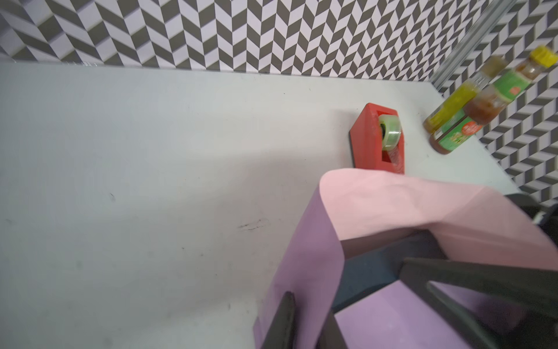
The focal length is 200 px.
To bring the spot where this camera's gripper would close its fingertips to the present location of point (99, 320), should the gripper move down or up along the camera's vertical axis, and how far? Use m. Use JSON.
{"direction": "down", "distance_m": 0.059}

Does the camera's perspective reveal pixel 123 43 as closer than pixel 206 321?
No

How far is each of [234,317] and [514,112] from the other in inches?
29.69

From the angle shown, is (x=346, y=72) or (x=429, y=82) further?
(x=429, y=82)

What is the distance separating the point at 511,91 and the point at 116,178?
59.2cm

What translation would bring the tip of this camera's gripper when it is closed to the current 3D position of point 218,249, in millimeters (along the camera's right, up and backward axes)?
(-89, -17, -129)

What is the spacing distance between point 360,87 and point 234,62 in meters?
0.311

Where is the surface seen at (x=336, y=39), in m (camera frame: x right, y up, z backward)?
(0.089, 0.304, -0.431)

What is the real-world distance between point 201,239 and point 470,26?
78.4cm

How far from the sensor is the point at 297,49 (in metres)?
0.419

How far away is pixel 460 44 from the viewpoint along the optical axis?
0.552 metres

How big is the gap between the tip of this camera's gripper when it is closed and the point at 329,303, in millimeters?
34

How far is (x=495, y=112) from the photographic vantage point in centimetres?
34.3

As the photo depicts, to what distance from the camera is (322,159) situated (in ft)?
1.107

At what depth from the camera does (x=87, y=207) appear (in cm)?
20.8

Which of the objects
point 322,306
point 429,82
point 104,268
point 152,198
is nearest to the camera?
point 322,306

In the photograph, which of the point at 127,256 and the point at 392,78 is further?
the point at 392,78

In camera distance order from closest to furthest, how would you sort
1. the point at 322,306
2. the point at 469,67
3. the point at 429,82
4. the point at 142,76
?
the point at 322,306, the point at 142,76, the point at 469,67, the point at 429,82

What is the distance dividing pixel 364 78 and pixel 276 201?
1.481 feet

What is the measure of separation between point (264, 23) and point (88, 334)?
0.462m

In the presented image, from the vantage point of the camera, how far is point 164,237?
0.703 ft

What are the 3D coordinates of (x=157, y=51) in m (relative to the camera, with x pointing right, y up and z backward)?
(-0.248, 0.223, -0.345)

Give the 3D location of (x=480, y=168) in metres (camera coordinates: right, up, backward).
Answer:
(0.444, 0.043, -0.472)

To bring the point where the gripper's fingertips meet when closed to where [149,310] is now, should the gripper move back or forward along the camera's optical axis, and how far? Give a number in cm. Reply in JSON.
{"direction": "forward", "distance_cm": 8.9}

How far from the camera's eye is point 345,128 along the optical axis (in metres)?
0.400

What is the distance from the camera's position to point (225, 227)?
0.237 metres

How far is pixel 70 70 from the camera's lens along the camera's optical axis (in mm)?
291
